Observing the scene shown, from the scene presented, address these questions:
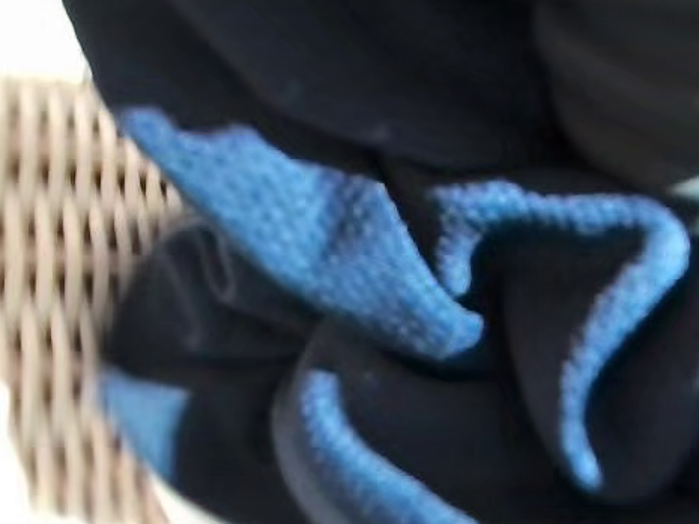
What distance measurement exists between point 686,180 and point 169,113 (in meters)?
0.07

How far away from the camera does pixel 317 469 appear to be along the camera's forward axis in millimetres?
63

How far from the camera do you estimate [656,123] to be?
0.06 meters

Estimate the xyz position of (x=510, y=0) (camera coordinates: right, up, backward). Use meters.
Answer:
(0.023, 0.038, -0.065)

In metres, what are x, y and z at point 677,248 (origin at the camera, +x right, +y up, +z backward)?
(0.043, 0.002, -0.057)

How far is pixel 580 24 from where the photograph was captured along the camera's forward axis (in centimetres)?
5.8

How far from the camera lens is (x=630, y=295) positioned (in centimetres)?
5.6

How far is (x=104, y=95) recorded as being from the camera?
0.07 meters

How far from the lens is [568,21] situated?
59 mm

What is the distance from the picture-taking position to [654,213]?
2.30 inches

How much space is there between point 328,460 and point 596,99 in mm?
60

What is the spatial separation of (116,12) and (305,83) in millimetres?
34

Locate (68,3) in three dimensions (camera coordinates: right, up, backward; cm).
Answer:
(-4.0, 3.7, -7.3)

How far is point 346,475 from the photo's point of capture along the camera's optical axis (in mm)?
62

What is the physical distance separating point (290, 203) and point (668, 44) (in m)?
0.05

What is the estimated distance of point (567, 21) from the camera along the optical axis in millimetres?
60
